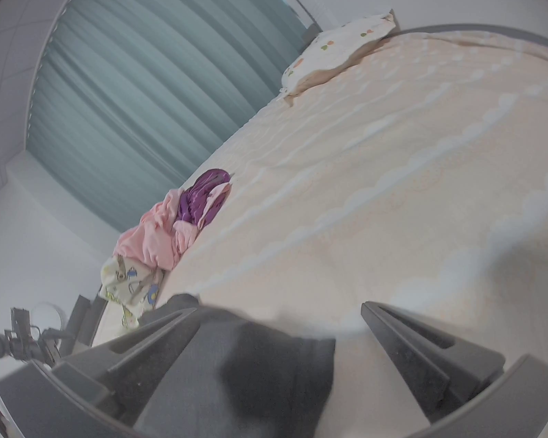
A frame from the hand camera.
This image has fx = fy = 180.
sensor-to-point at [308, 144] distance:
23.7cm
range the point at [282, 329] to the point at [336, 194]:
11.0cm
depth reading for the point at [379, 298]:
7.6cm
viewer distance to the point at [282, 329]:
10.1cm
